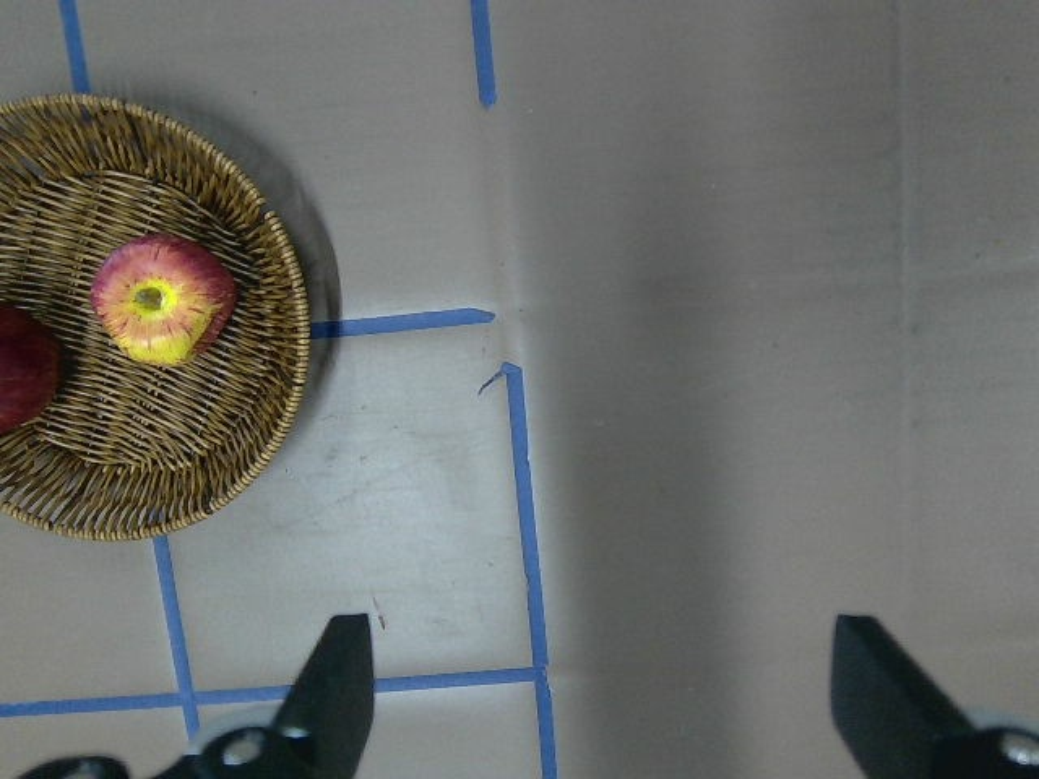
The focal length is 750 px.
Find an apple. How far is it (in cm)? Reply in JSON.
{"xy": [164, 296], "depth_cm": 39.7}
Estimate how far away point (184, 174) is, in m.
0.436
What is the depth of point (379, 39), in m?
0.436
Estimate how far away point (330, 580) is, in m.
0.488
